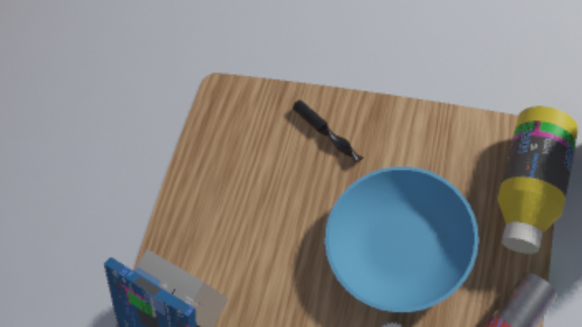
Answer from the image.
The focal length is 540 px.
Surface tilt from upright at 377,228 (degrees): 89
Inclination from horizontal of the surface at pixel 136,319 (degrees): 58
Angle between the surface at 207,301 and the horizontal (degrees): 90
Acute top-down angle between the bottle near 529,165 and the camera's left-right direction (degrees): 67
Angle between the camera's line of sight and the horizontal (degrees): 62
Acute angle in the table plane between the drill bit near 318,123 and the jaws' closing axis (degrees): 46
